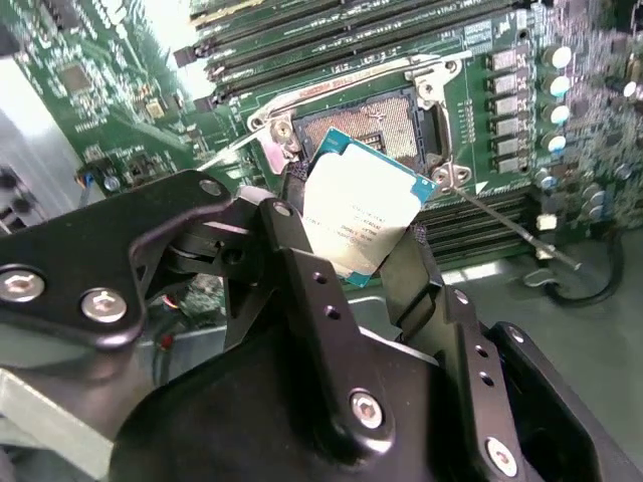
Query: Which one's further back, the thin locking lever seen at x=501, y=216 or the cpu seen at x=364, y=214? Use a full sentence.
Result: Comparing how far the thin locking lever seen at x=501, y=216 and the cpu seen at x=364, y=214 are from the camera, the farther is the thin locking lever.
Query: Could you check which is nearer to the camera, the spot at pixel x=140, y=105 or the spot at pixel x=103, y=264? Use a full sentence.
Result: Between the spot at pixel x=103, y=264 and the spot at pixel x=140, y=105, the nearer to the camera turns out to be the spot at pixel x=103, y=264.
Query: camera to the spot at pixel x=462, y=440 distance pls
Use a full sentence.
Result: The spot at pixel x=462, y=440 lies at roughly 6.9 cm from the camera.
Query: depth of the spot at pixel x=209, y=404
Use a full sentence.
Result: In camera coordinates, the spot at pixel x=209, y=404 has a depth of 5.9 cm.
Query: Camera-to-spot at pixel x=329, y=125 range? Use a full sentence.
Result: Along the camera's viewing axis, the spot at pixel x=329, y=125 is 19.2 cm out.
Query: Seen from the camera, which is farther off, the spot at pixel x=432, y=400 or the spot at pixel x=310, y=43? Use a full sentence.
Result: Of the spot at pixel x=432, y=400 and the spot at pixel x=310, y=43, the more remote from the camera is the spot at pixel x=310, y=43.
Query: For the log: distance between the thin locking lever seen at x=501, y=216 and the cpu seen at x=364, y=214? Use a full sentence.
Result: The Euclidean distance from the thin locking lever seen at x=501, y=216 to the cpu seen at x=364, y=214 measures 11.0 cm.
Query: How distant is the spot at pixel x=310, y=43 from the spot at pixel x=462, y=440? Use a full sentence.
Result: The Euclidean distance from the spot at pixel x=462, y=440 to the spot at pixel x=310, y=43 measures 16.1 cm.
